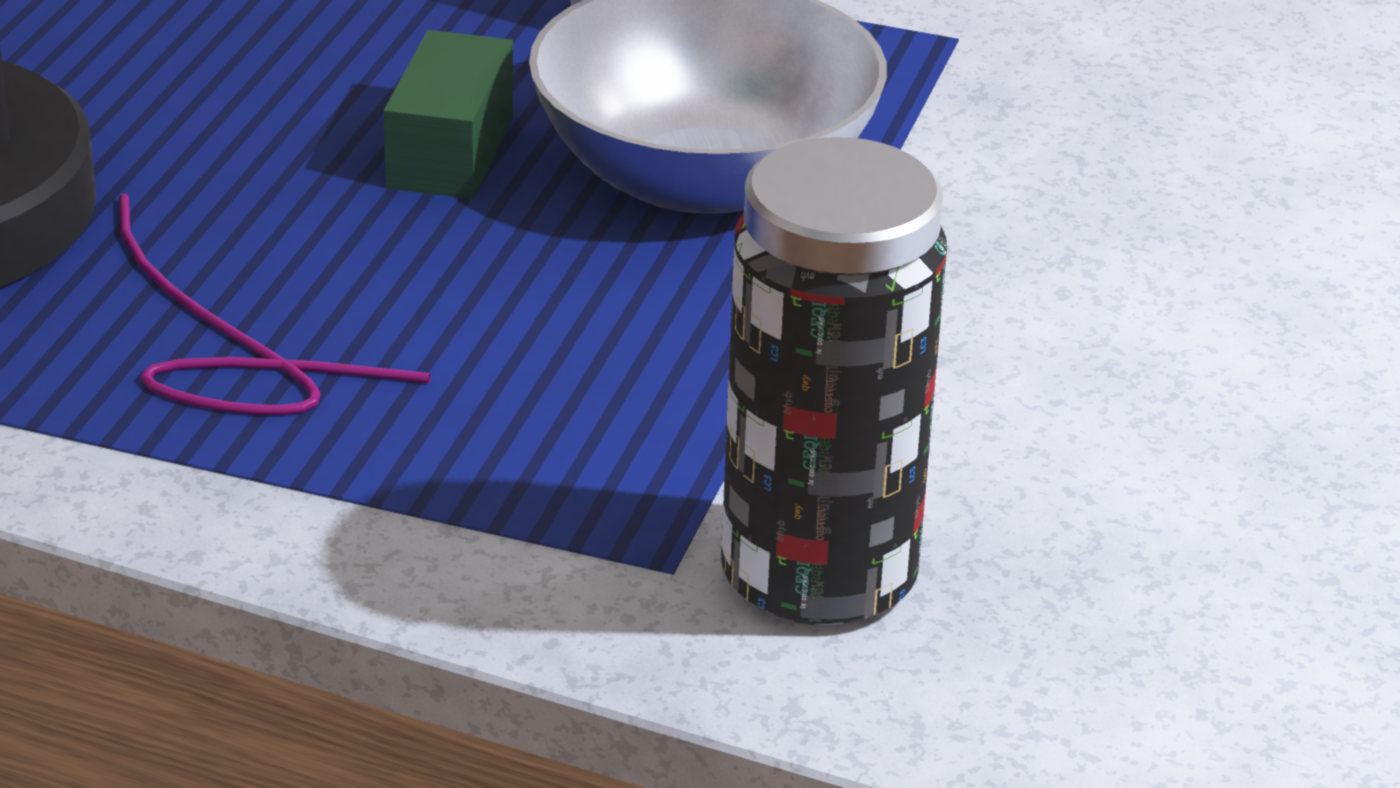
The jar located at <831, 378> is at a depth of 98 cm.
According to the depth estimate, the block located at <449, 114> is 124 cm from the camera.
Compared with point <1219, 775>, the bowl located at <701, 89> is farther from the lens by 32 cm.
